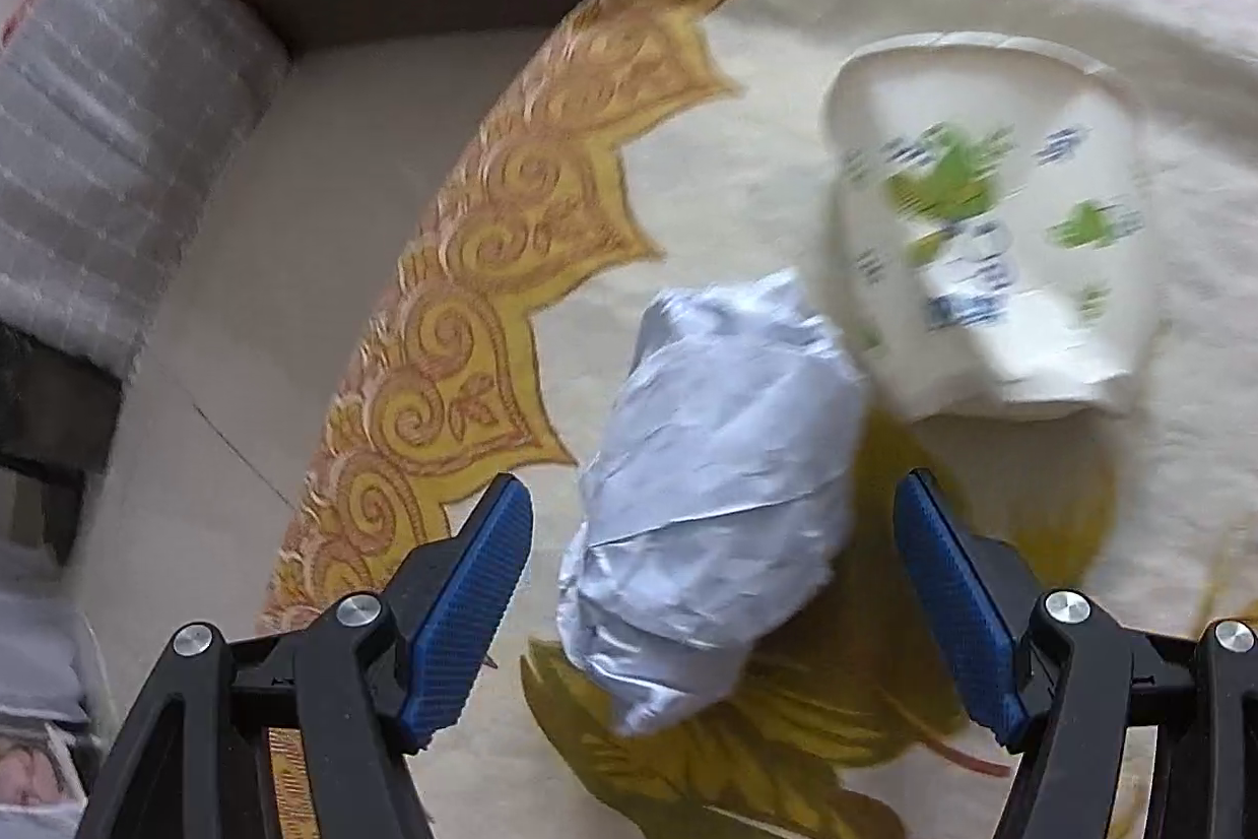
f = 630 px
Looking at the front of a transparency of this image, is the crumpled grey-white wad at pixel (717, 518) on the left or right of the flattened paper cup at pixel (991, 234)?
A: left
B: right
A
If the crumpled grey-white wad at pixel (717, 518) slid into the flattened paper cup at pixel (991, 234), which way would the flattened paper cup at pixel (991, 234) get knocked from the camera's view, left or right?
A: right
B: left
A
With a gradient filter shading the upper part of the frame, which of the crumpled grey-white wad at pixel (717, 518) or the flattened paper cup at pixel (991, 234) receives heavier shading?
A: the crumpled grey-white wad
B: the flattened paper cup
B
